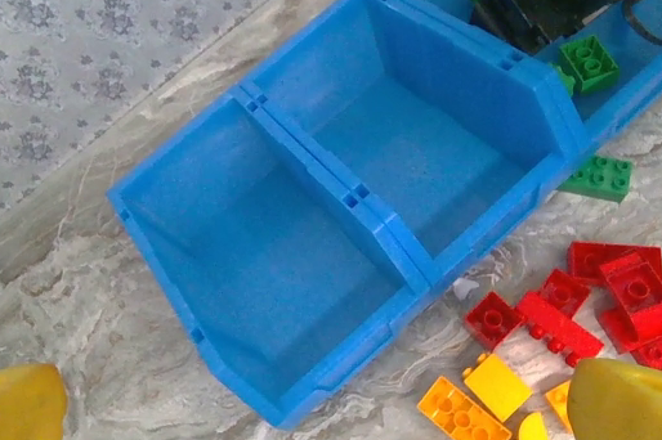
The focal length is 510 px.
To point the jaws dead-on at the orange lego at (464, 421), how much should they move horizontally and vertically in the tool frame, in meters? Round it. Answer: 0.12 metres to the right / 0.25 metres down
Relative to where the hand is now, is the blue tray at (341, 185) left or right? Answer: Right
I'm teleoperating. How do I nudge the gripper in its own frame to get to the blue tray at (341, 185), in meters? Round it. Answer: 0.02 metres to the right / 0.08 metres down / 0.27 metres forward
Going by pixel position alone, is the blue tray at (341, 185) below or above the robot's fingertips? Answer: Above
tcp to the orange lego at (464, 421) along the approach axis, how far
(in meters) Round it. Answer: 0.21 metres
